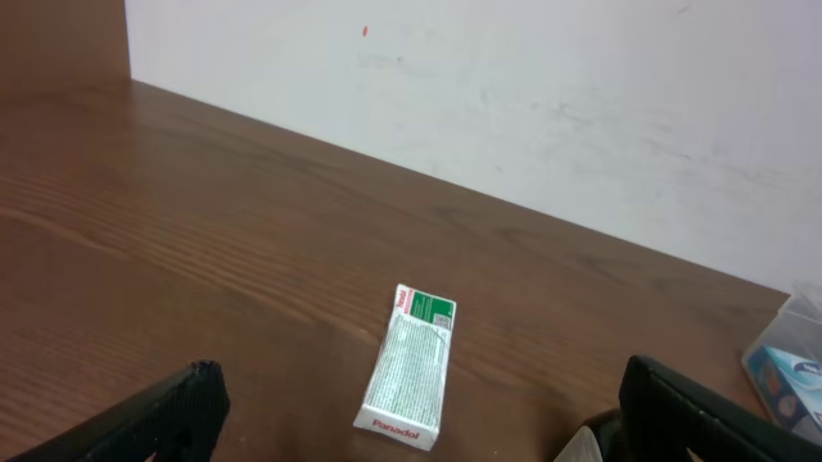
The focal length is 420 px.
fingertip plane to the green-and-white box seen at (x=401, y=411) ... 11 cm.
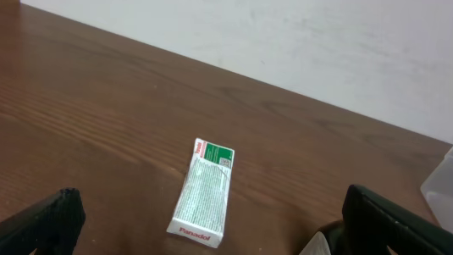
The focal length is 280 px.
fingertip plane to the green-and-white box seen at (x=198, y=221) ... 11 cm.
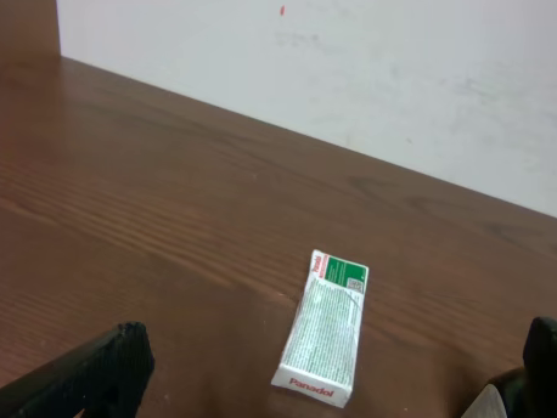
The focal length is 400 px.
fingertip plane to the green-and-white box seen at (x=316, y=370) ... 11 cm.
